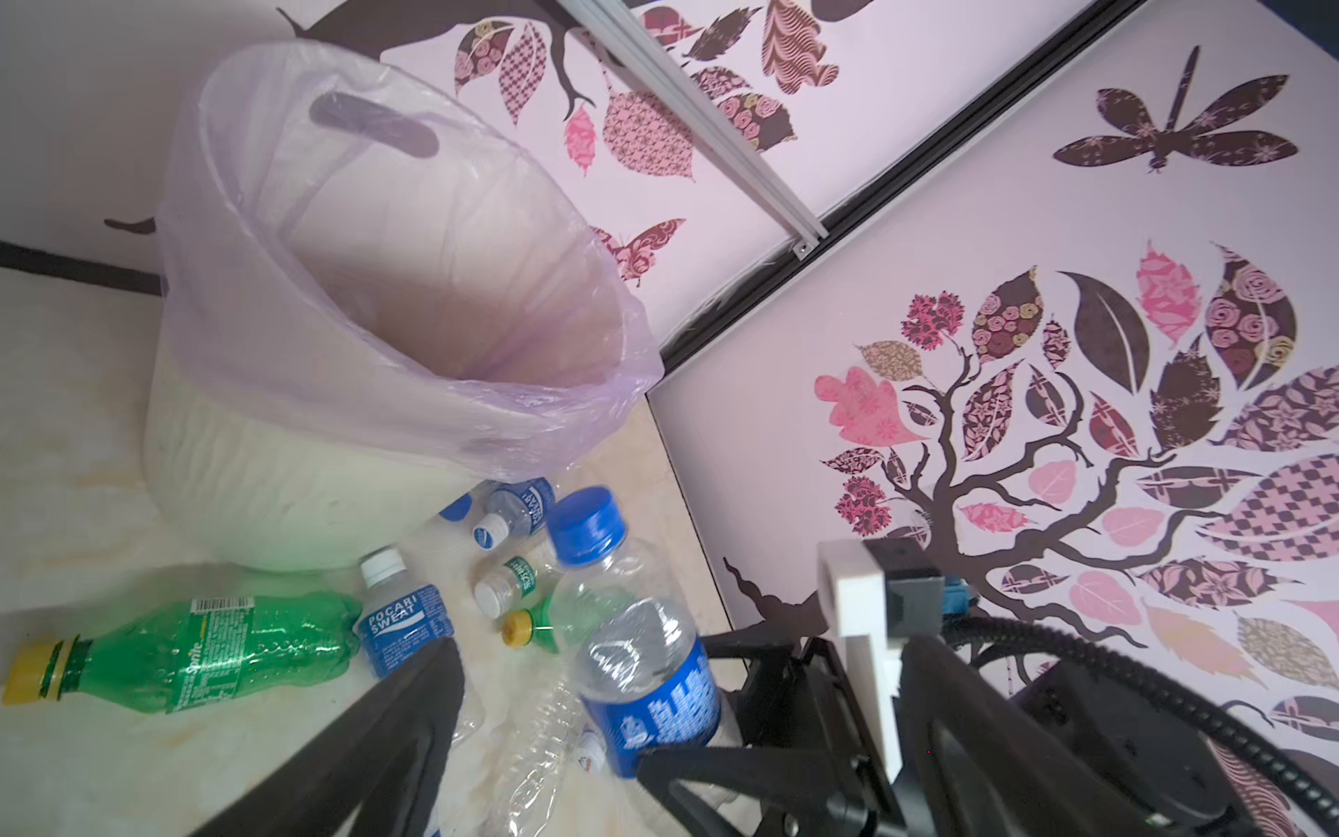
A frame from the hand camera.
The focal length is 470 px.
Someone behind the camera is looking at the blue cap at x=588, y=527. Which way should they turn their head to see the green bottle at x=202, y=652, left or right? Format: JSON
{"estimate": "left"}
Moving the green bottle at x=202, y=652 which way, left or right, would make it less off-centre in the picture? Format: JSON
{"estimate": "right"}
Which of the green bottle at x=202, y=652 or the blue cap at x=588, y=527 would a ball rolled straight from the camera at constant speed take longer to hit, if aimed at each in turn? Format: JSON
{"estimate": "the green bottle"}
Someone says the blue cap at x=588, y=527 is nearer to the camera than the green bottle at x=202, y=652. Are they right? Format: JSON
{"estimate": "yes"}
